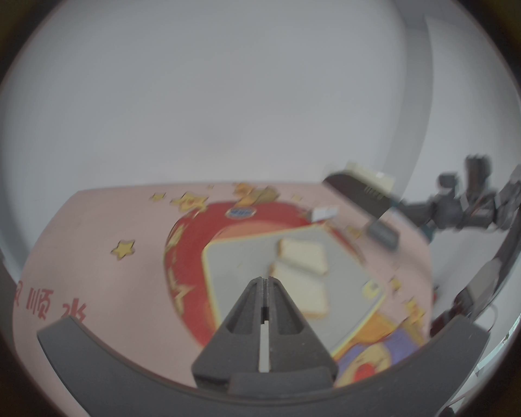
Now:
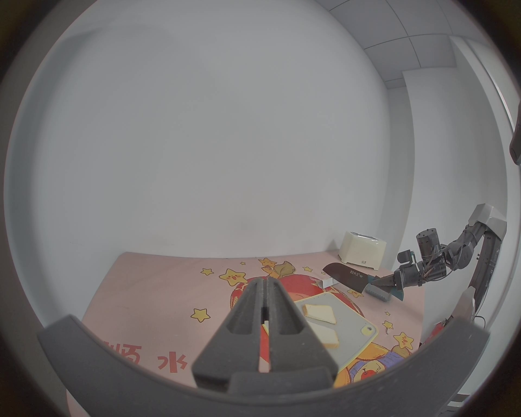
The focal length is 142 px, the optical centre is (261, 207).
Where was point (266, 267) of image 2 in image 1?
[239, 192]
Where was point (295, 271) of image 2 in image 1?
[279, 198]
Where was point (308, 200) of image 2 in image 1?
[301, 113]
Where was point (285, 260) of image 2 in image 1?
[269, 185]
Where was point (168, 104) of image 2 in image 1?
out of view
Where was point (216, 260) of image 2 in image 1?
[176, 185]
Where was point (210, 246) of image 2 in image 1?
[168, 167]
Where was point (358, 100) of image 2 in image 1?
[370, 21]
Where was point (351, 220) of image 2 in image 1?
[355, 152]
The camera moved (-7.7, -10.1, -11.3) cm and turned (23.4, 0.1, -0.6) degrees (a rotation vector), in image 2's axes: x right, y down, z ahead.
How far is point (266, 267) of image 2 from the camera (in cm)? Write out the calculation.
Match in image 1: (239, 192)
Lens distortion: small
Without the rotation = (239, 192) rotated by (-23.4, -0.1, 0.6) degrees = (238, 251)
Shift in x = 238 − 266 = -28 px
Pixels from centre = 238 − 261 = -23 px
Depth = (focal length × move right − pixels from centre × move ahead) ÷ shift = (142 × (-7.7) − (-23) × (-11.3)) ÷ (-28) = (-1093.4 − 259.9) ÷ (-28) = -1353.3 ÷ (-28) = 48.3 cm
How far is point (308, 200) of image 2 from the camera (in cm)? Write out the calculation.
Match in image 1: (301, 113)
Lens distortion: too large to triangulate
Estimated depth ≈ 65.2 cm
